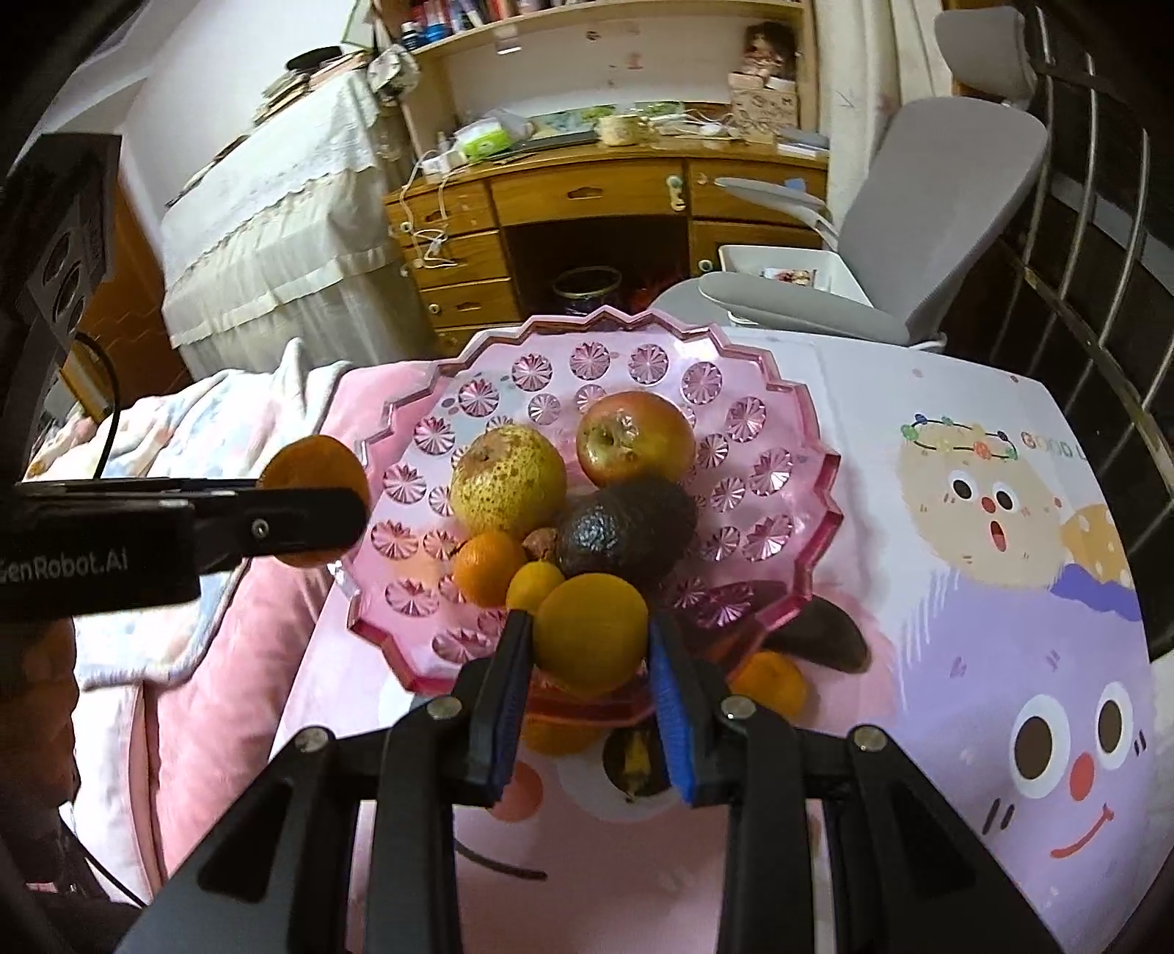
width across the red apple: 67 millimetres
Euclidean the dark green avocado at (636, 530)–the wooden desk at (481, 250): 1166 millimetres
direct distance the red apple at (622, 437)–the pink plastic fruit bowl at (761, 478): 80 millimetres
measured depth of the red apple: 243 millimetres
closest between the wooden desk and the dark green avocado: The dark green avocado
